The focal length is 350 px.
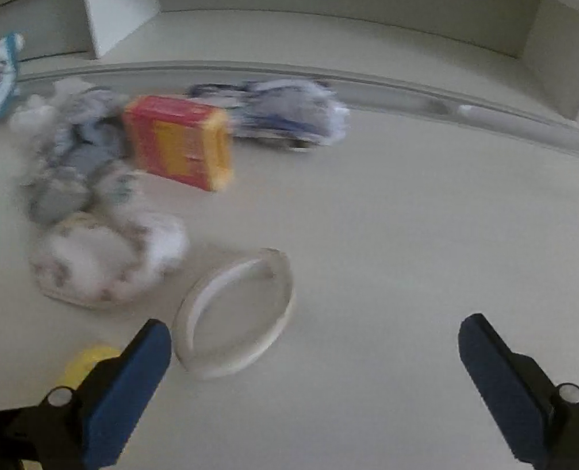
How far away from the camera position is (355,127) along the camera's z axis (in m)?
0.219

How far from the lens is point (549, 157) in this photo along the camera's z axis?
21.7 cm

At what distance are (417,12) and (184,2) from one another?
0.278 meters

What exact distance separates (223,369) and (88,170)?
4.84 inches

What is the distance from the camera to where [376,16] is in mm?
345

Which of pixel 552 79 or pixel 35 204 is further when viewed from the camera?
pixel 552 79

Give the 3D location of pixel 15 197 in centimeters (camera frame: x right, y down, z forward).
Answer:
(-17.2, -2.1, 17.3)

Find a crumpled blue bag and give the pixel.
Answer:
[291, 118]

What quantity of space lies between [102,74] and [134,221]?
0.216 m

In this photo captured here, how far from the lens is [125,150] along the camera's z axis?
17.9 centimetres

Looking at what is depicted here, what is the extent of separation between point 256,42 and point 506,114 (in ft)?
0.759

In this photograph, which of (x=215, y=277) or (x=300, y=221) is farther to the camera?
(x=300, y=221)

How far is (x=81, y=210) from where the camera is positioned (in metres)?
0.155

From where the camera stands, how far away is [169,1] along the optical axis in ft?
1.158

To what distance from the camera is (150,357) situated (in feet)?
0.313

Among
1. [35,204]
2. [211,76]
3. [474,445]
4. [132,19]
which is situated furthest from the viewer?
[132,19]

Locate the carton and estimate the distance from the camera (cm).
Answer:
(179, 141), 15.7 cm

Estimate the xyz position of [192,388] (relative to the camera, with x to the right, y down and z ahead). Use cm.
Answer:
(-3.6, 5.6, 12.0)

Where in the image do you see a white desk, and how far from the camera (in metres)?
[429, 250], 0.162 metres

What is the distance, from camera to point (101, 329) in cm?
13.1
